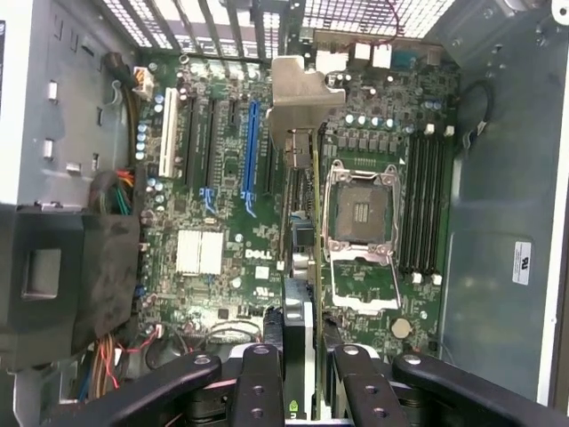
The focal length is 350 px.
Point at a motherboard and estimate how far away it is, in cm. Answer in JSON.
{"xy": [224, 204], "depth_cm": 35.3}
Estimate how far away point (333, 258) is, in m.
0.345
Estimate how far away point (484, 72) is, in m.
0.309
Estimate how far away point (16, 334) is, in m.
0.209
